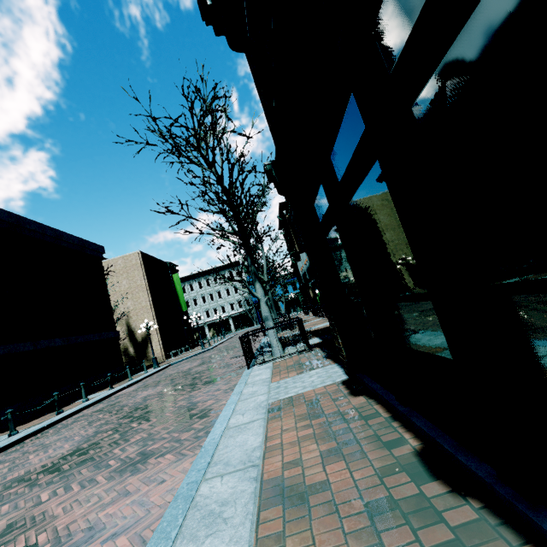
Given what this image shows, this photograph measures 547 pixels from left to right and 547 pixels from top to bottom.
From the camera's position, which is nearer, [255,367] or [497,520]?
[497,520]

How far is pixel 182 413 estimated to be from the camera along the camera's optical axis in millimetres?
6250

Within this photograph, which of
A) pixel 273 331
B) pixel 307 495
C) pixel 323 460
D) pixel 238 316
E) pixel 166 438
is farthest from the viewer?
pixel 238 316

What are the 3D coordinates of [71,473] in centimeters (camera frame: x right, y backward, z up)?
(-337, -457, -335)

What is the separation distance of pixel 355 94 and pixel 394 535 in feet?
9.59

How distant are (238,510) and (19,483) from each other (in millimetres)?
5317

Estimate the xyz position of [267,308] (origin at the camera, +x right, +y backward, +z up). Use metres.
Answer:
(-0.19, -9.45, -1.20)

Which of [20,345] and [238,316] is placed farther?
[238,316]

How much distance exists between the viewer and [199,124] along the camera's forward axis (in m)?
8.84

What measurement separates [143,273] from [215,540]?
3007 centimetres

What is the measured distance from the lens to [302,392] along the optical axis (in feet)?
15.7

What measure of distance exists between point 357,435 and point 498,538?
1.47 meters

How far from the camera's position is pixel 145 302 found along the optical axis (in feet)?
92.8

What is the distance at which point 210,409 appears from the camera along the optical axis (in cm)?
585

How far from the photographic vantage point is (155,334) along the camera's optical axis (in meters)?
27.8

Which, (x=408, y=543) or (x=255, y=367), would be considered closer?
(x=408, y=543)

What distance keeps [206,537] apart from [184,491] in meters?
0.80

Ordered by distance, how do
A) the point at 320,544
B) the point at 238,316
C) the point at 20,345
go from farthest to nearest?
the point at 238,316 > the point at 20,345 > the point at 320,544

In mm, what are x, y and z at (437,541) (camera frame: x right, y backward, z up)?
(913, -1526, -1495)

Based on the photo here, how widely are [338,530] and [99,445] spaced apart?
5.91m

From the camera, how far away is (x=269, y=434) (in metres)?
3.50

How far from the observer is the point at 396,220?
2264 millimetres

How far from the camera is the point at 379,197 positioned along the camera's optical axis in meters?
2.42
